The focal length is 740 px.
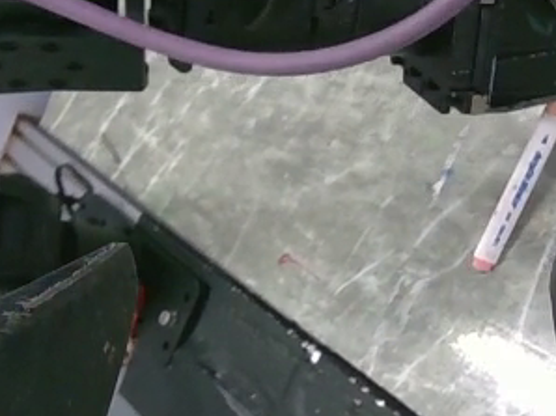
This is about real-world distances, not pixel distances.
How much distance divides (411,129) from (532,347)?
0.15 metres

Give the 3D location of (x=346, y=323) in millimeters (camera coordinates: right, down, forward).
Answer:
(43, 72, 456)

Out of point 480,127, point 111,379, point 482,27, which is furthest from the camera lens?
point 480,127

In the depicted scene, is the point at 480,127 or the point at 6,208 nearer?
the point at 480,127

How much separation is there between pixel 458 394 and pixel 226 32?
23.5 cm

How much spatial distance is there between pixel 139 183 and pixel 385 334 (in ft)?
0.98

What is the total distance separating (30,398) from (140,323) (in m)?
0.49

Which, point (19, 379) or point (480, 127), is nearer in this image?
point (19, 379)

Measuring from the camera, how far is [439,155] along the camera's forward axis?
430 millimetres

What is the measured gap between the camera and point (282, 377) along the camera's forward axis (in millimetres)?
481

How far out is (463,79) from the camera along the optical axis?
0.969 ft

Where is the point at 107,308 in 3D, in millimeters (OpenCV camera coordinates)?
(-31, 19, 141)

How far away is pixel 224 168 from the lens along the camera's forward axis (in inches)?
22.43

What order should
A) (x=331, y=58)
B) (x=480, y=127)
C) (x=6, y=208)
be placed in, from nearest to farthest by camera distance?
(x=331, y=58) → (x=480, y=127) → (x=6, y=208)

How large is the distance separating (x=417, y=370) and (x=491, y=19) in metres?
0.21

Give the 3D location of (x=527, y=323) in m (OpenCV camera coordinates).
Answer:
(0.129, 0.060, 0.370)

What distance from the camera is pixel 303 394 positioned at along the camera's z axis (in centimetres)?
46.5

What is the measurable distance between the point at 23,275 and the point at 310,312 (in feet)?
0.65

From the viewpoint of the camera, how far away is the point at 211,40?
27.3cm

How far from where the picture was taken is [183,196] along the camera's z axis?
599mm

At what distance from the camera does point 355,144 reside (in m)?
0.48

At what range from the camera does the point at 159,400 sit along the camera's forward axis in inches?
22.10

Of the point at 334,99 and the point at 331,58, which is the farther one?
the point at 334,99
